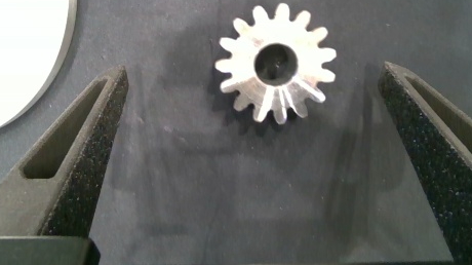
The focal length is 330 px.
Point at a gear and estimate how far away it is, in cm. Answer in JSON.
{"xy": [273, 67], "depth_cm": 13.7}
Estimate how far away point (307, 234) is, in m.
0.152
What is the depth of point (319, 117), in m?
0.143
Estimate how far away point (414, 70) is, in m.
0.138
